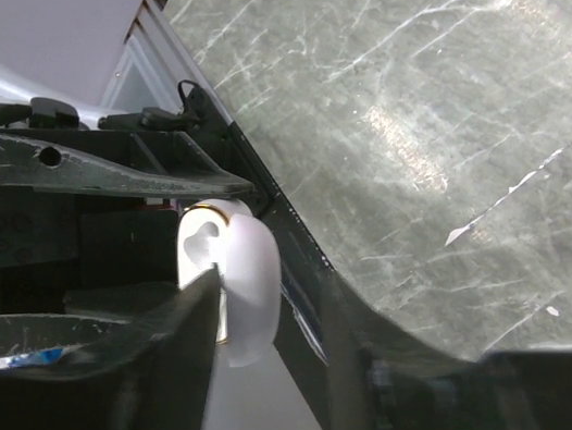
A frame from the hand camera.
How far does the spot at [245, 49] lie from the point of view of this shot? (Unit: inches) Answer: Roughly 19.9 inches.
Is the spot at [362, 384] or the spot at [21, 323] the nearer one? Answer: The spot at [362, 384].
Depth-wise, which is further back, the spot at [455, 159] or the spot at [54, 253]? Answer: The spot at [455, 159].
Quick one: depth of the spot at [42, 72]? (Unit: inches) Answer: Roughly 25.3 inches.
